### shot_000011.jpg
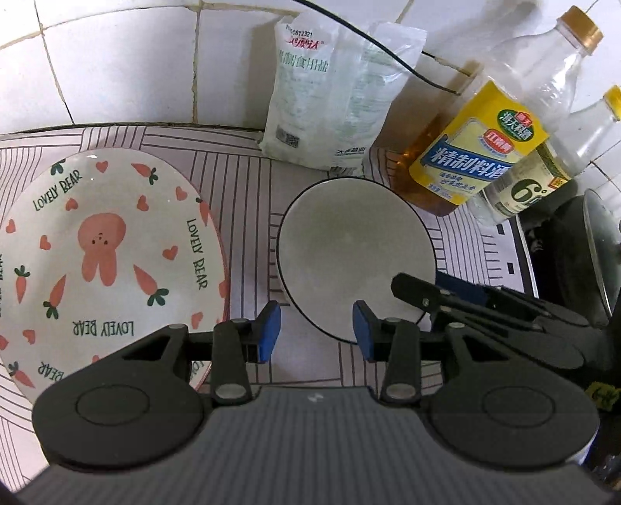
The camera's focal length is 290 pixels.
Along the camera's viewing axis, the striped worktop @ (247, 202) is 24.4 centimeters out.
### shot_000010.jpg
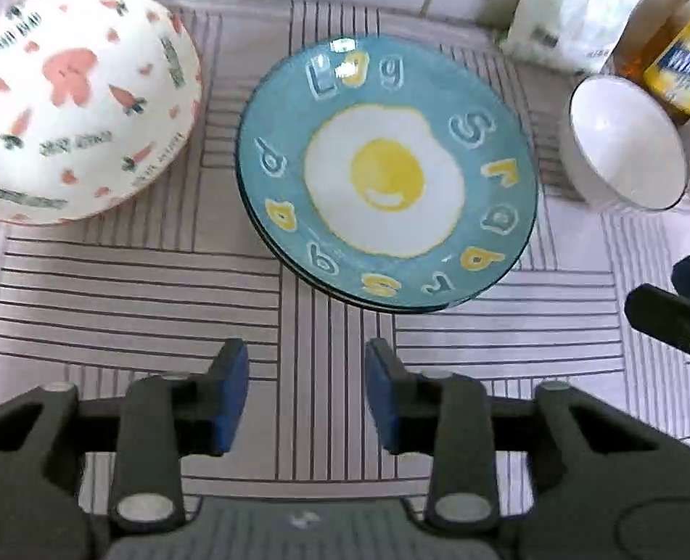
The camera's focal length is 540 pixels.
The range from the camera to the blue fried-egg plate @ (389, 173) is 35.6 centimeters.
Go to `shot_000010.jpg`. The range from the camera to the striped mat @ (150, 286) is 32.1 centimeters.
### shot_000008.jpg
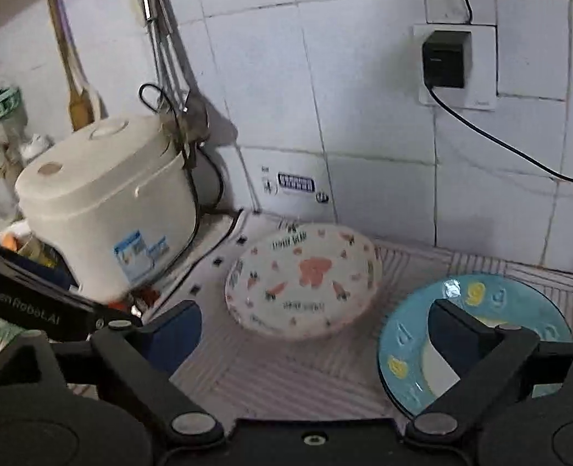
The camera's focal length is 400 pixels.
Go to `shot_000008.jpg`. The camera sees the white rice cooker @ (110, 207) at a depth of 52.7 centimeters.
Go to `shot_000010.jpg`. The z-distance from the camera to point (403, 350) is 34.0 centimeters.
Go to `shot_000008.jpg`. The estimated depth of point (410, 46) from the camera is 41.8 centimeters.
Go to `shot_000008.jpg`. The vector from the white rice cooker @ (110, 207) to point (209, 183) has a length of 21.3 centimeters.
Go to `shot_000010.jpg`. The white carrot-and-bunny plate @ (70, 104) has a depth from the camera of 34.1 centimeters.
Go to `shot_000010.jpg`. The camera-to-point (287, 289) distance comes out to 33.8 centimeters.
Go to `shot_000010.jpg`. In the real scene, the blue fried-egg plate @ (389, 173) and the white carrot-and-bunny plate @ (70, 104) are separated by 23.4 centimeters, point to point.
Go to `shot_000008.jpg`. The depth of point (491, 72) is 38.6 centimeters.
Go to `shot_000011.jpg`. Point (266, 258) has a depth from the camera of 23.2 centimeters.
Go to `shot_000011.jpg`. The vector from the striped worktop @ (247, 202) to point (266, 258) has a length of 5.2 centimeters.
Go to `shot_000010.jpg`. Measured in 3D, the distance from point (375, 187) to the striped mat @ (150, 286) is 15.6 centimeters.
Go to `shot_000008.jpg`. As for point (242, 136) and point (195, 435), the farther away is point (242, 136).
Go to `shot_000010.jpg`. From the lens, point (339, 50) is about 35.4 centimeters away.
